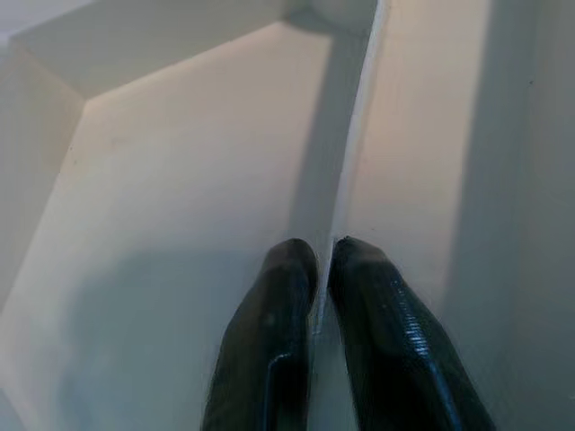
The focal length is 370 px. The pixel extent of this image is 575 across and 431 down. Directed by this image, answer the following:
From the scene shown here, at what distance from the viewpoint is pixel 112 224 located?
14.7cm

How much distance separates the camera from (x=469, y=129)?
11.4 centimetres

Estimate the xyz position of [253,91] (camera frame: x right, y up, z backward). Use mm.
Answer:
(-16, 52, -152)

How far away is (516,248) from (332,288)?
0.167 ft

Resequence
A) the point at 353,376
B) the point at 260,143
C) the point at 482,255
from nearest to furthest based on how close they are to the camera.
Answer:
the point at 353,376
the point at 482,255
the point at 260,143

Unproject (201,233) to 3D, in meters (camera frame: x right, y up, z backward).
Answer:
(-0.032, -0.006, -0.129)

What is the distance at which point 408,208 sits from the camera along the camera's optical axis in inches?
4.31

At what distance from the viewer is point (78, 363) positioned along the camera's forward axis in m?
0.12

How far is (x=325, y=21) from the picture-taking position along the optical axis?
0.14 m

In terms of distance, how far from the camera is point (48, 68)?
16.9 centimetres

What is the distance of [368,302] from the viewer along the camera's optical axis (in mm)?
69

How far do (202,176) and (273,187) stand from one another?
0.103 ft

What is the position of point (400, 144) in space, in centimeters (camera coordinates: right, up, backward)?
(3.5, 2.3, -11.8)

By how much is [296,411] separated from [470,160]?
0.289ft

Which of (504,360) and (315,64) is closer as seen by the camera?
(504,360)

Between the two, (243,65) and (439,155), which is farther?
(243,65)

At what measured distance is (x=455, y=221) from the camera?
0.11 m

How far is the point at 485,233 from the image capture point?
0.10 metres

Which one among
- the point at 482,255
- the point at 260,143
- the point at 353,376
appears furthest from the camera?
the point at 260,143

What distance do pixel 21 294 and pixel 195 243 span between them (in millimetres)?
79

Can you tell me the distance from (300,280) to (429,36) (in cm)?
10.7

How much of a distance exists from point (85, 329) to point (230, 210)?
0.220ft

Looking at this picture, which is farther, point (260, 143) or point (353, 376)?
point (260, 143)
